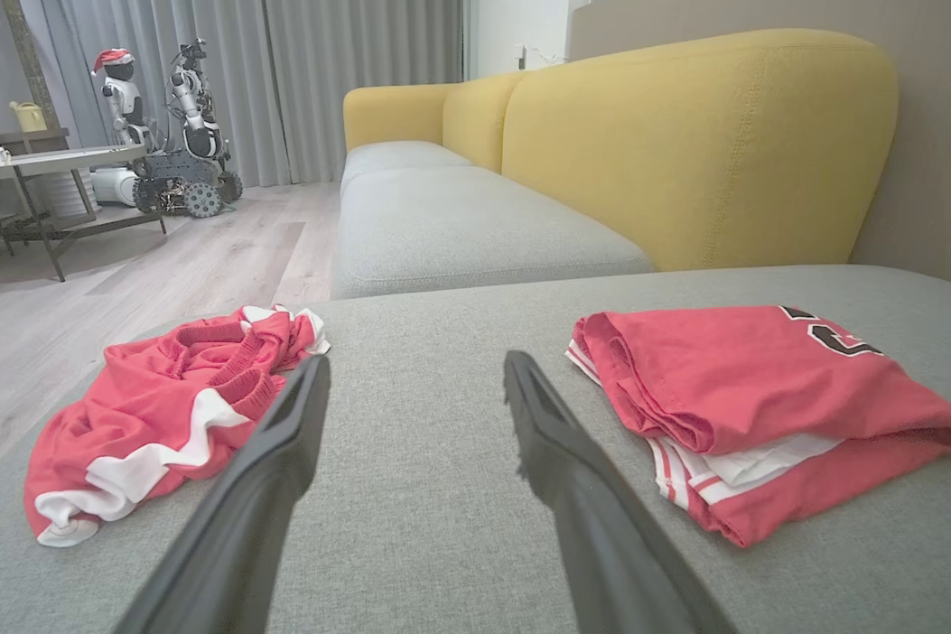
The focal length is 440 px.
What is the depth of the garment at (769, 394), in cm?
29.7
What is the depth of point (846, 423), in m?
0.25
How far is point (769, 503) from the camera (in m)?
0.23
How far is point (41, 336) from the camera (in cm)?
133.4
